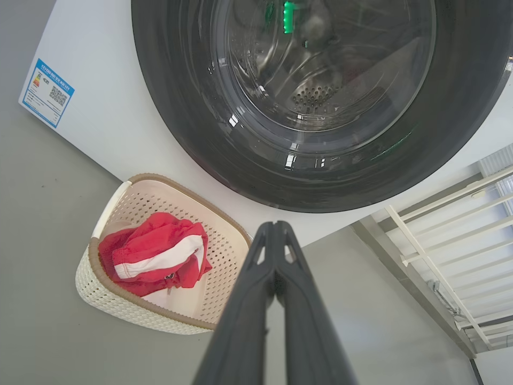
Question: Width across the blue sticker at x=47, y=95, please. No need to be exact.
Answer: About 69 millimeters

Question: Please identify which of the basket and the blue sticker at x=47, y=95 is nearest the camera.
Answer: The blue sticker

